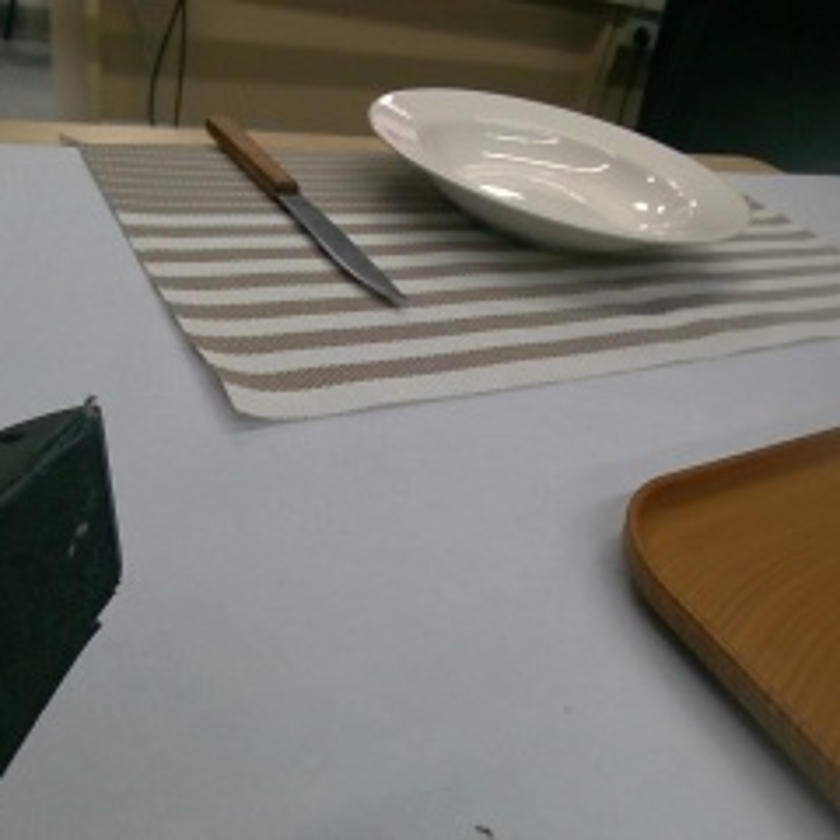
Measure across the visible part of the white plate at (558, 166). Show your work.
Real size ≈ 19.3 cm
Edges: (368, 120), (737, 231)
Size in the image = √((737 − 368)² + (231 − 120)²) = 385 px
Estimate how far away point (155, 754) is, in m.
0.14
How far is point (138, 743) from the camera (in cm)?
14.4
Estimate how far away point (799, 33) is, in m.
1.13
